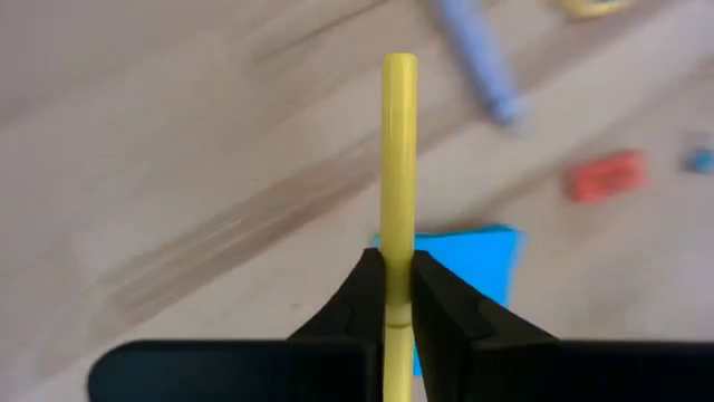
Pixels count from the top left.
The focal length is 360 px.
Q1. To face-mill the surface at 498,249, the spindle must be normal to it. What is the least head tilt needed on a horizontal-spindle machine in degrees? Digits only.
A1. 84

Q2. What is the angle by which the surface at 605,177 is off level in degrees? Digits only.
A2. 2

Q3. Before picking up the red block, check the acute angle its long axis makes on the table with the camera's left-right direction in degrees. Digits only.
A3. 14

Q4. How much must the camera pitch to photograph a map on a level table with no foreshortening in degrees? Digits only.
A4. 16

